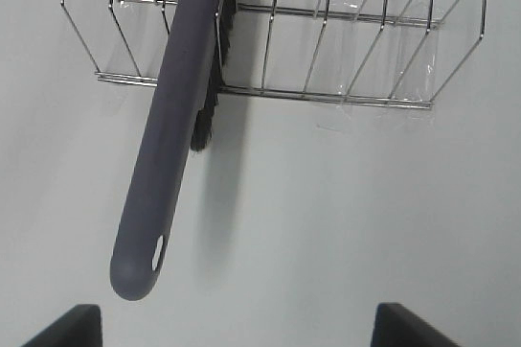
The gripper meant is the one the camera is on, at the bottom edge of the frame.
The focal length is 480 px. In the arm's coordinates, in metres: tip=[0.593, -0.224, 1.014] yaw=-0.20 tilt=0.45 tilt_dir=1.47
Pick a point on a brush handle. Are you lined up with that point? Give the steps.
Brush handle: pixel (179, 98)
Spot straight below the gripper: (242, 277)
Gap right in the image ≈ -0.040 m
Gap up in the image ≈ 0.117 m
Image right, in the arm's axes = (cos(yaw), sin(yaw)) = (cos(-0.20), sin(-0.20)) = (0.980, -0.199)
Image up, in the arm's axes = (-sin(yaw), cos(yaw)) = (0.199, 0.980)
Move = gap right · image right + gap up · image up = -0.040 · (0.980, -0.199) + 0.117 · (0.199, 0.980) = (-0.016, 0.123) m
New position = tip + move = (0.593, -0.224) + (-0.016, 0.123) = (0.577, -0.101) m
Length of the move = √((-0.016)² + 0.123²) = 0.124 m
Lined up (within 0.02 m)? 0.124 ≥ 0.02, so no
